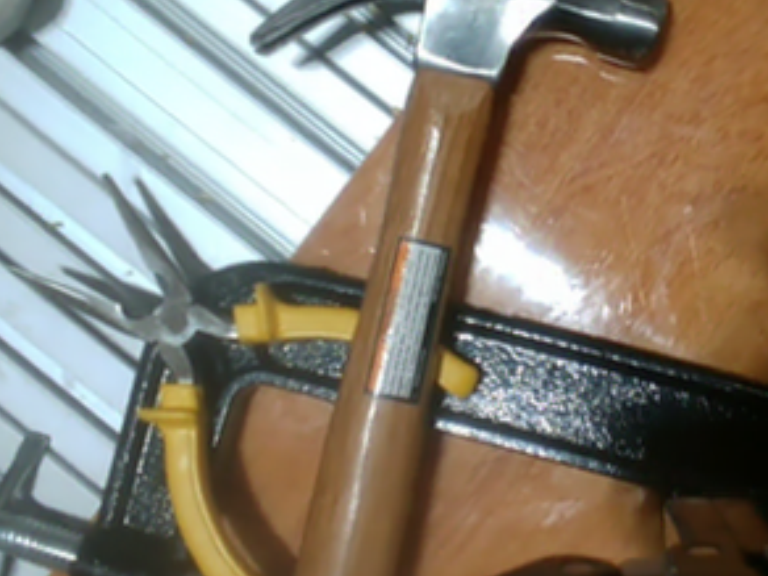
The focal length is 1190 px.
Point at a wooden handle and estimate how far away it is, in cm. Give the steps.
Position in the image: (377, 427)
Edge pixels: (353, 346), (437, 366)
Apparent size = sqrt((437 - 353)**2 + (366 - 346)**2) = 86 px
Actual size ~ 2.9 cm
Distance = focal length * actual size / apparent size = 1190 * 2.9 / 86 = 40.1 cm
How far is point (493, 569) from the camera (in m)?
0.439
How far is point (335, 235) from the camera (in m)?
0.444
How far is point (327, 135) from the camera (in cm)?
44.7
